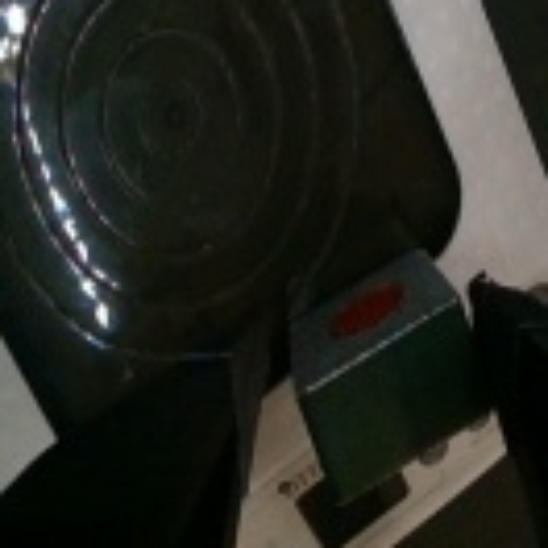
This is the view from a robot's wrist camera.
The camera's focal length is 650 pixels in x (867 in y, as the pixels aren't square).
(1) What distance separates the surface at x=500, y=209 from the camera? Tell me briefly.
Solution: Looks like 182 mm.
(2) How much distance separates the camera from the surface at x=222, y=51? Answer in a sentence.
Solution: It's 181 mm away.
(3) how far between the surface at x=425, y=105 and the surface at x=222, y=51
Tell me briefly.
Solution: approx 58 mm
